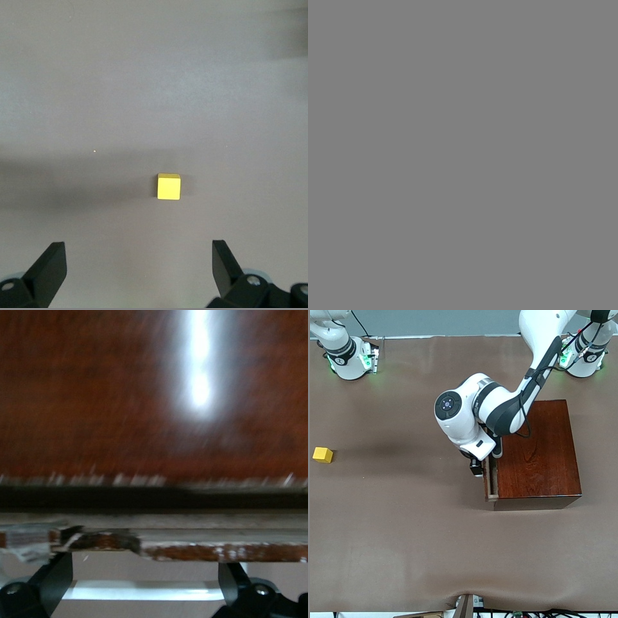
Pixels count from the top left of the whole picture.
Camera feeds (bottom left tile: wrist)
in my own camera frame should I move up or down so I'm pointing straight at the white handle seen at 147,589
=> Direction: down.
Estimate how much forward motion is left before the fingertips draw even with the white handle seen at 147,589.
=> 0.044 metres from the fingertips.
